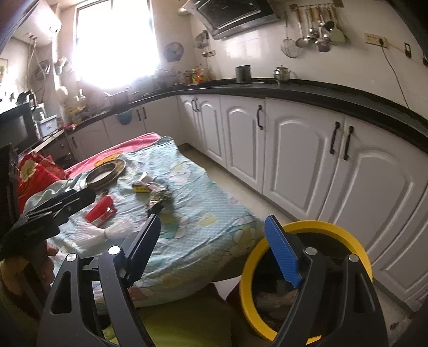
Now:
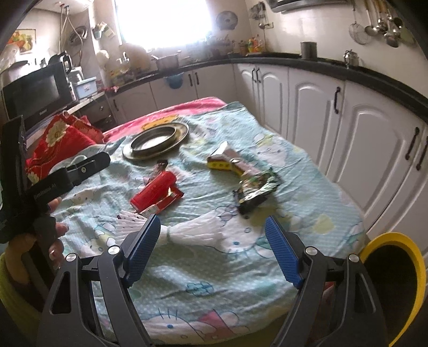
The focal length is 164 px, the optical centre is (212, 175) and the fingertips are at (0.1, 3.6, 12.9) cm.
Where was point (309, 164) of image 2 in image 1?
[204, 179]
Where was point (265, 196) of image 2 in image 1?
[161, 204]
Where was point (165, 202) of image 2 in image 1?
[105, 216]
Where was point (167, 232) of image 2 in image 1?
[104, 231]
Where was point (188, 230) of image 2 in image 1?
[114, 228]
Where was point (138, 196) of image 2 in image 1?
[89, 214]
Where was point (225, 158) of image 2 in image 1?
[142, 184]
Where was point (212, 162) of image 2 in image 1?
[135, 187]
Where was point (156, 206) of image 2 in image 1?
[100, 219]
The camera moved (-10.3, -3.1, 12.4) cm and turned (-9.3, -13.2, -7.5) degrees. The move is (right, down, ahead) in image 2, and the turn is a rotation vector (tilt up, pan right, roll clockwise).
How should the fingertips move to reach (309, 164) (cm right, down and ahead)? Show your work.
Same point in image 1: (204, 179)
Lens distortion: too large to triangulate
Depth by eye ≈ 26.6 cm
Right of the camera ≈ 17.9 cm
Down from the camera ≈ -2.0 cm
From the fingertips = (right, down, depth) − fingertips = (17.9, -2.0, 26.6) − (0.1, 3.6, 12.9) = (17.8, -5.6, 13.7) cm
Between the fingers? no
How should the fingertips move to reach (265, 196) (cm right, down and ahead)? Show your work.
Same point in image 1: (161, 204)
Lens distortion: too large to triangulate
Depth by eye ≈ 20.9 cm
Right of the camera ≈ 7.0 cm
Down from the camera ≈ 2.7 cm
From the fingertips = (right, down, depth) − fingertips = (7.0, 2.7, 20.9) − (0.1, 3.6, 12.9) = (6.9, -0.9, 8.0) cm
Between the fingers? no
